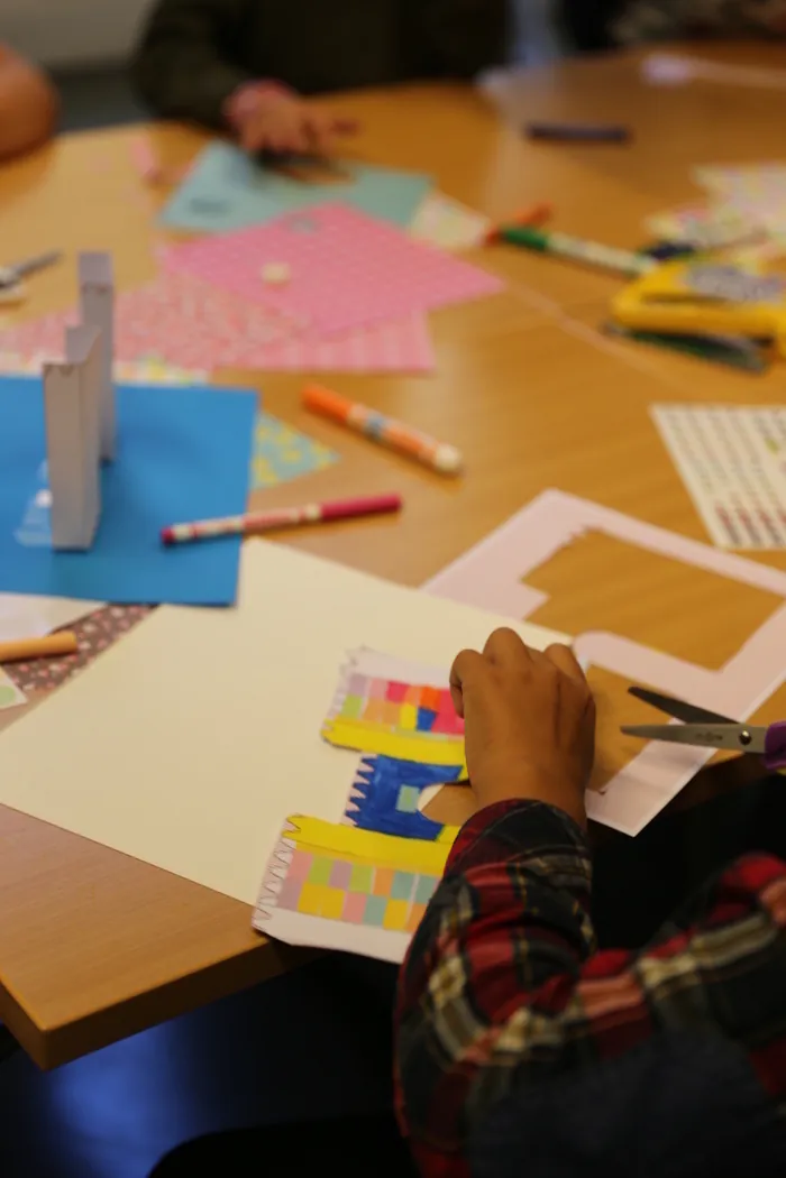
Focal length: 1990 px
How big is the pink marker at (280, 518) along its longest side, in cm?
14.1

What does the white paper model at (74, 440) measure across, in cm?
2.9

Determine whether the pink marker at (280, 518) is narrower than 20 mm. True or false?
true

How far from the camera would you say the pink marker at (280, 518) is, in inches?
45.9

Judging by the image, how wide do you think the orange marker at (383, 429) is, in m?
0.017

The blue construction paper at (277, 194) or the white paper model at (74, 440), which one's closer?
white paper model

